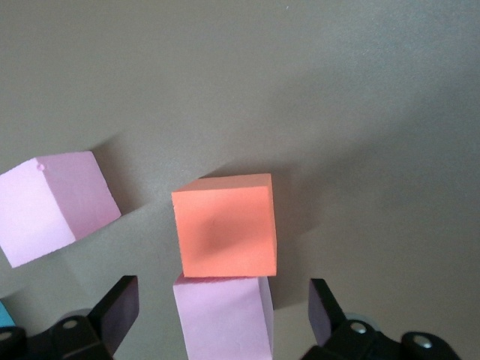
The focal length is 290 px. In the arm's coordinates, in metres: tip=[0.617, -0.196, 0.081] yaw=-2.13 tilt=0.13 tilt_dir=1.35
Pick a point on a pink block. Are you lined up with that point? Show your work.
Pink block: pixel (57, 200)
Going straight down, the gripper lands at: (232, 271)
Gap right in the image ~ -0.122 m
Gap up in the image ~ 0.048 m
Image right, in the arm's axes = (cos(yaw), sin(yaw)) = (cos(-2.13), sin(-2.13)) = (-0.531, -0.848)
Image up, in the arm's axes = (-sin(yaw), cos(yaw)) = (0.848, -0.531)
Move = gap right * image right + gap up * image up = -0.122 * (-0.531, -0.848) + 0.048 * (0.848, -0.531) = (0.105, 0.078) m
Target = tip + move = (0.617, -0.196) + (0.105, 0.078) = (0.722, -0.118) m
Distance to move = sqrt(0.105**2 + 0.078**2) = 0.131 m
Lined up (within 0.02 m)? 0.131 >= 0.02, so no
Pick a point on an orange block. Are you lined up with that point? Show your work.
Orange block: pixel (223, 214)
Going straight down, the gripper lands at: (232, 271)
Gap right in the image ~ -0.005 m
Gap up in the image ~ 0.040 m
Image right, in the arm's axes = (cos(yaw), sin(yaw)) = (cos(-2.13), sin(-2.13)) = (-0.531, -0.848)
Image up, in the arm's axes = (-sin(yaw), cos(yaw)) = (0.848, -0.531)
Move = gap right * image right + gap up * image up = -0.005 * (-0.531, -0.848) + 0.040 * (0.848, -0.531) = (0.037, -0.017) m
Target = tip + move = (0.617, -0.196) + (0.037, -0.017) = (0.654, -0.213) m
Distance to move = sqrt(0.037**2 + (-0.017)**2) = 0.041 m
Lined up (within 0.02 m)? 0.041 >= 0.02, so no
